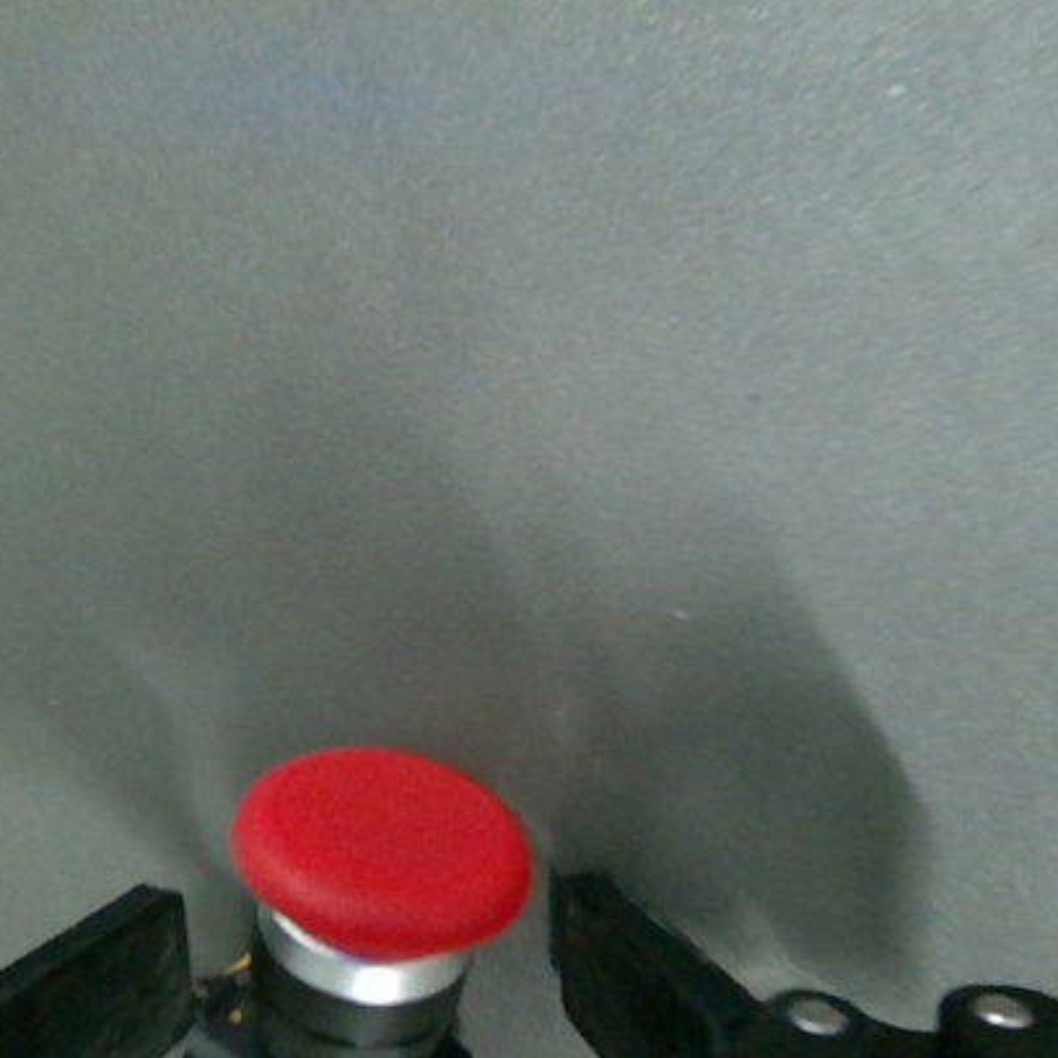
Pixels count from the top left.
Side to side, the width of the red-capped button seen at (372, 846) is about 0.038 m.
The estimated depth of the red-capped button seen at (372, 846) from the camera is 0.124 m.
